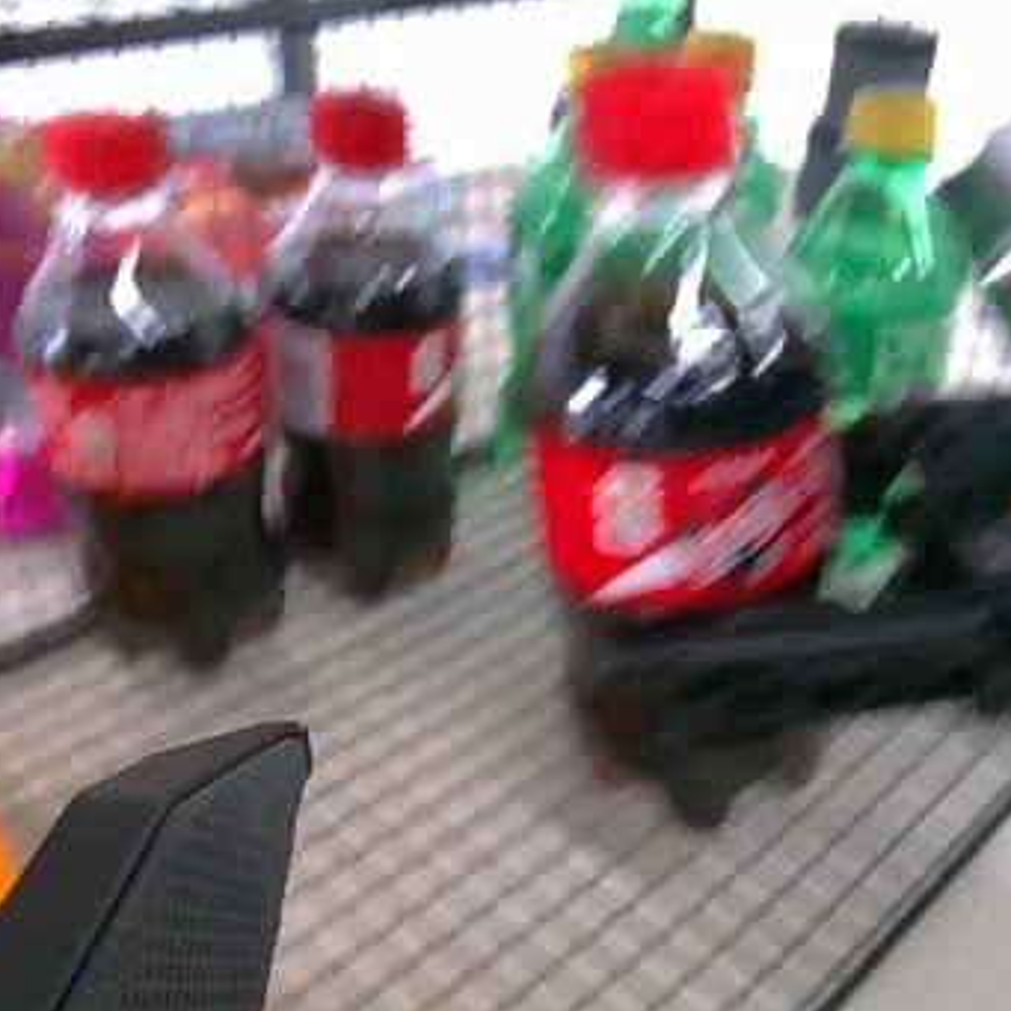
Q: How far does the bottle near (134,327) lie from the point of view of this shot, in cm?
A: 29.4 cm
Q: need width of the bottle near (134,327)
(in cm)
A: 6.0 cm
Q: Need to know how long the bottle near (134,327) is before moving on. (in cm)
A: 15.5 cm
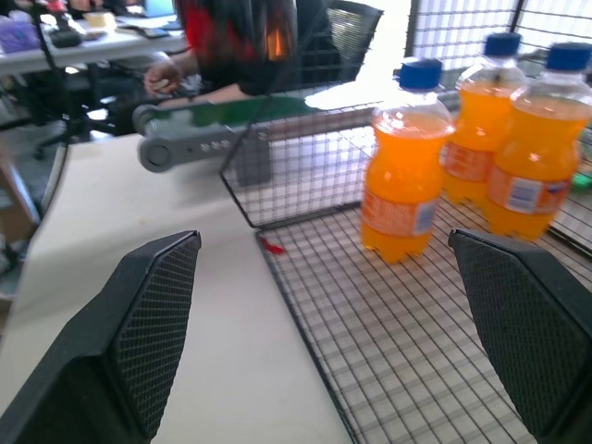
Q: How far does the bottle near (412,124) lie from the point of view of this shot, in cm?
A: 26.0 cm
